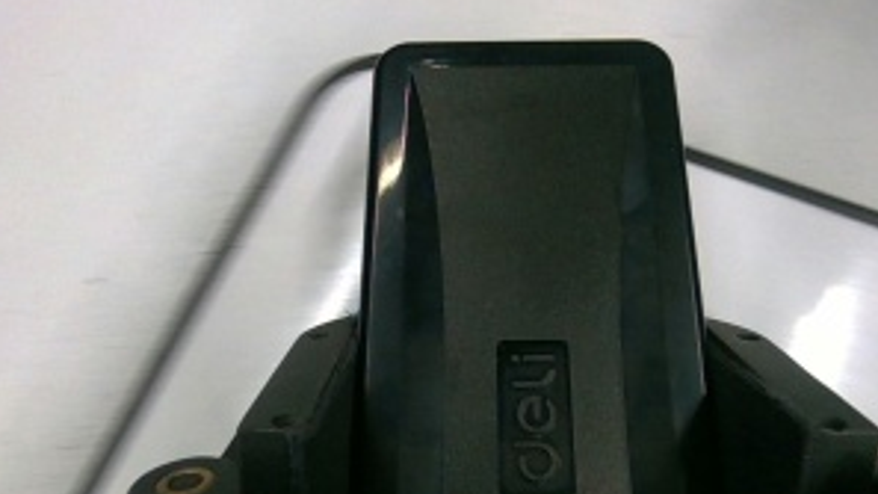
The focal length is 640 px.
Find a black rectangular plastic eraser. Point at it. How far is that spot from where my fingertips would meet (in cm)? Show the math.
Where the fingertips would meet: at (525, 368), depth: about 11.4 cm
Black rectangular plastic eraser: at (530, 371), depth: about 8.1 cm
Ahead = object depth - fingertip depth = 8.1 - 11.4 = -3.3 cm
Right of the fingertips: about -0.2 cm
Down from the fingertips: about -0.2 cm
Straight-line distance = sqrt(ahead^2 + right^2 + down^2) = sqrt((-3.3)^2 + (-0.2)^2 + (-0.2)^2) = 3.3 cm
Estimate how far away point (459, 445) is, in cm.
7.9
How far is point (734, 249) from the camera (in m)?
0.127
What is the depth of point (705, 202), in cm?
13.1
